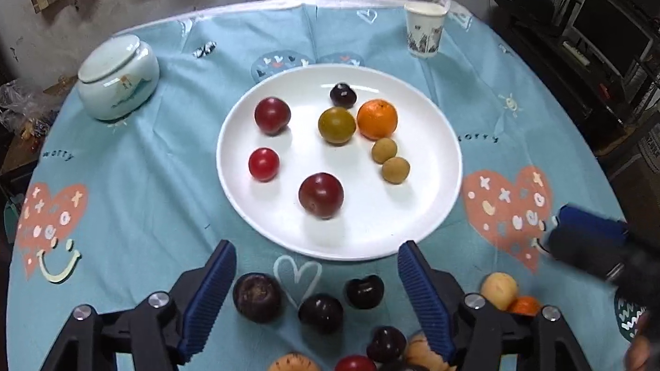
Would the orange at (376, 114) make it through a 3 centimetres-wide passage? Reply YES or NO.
NO
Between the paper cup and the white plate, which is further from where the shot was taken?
The paper cup
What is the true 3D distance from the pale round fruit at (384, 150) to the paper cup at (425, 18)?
~25.2 centimetres
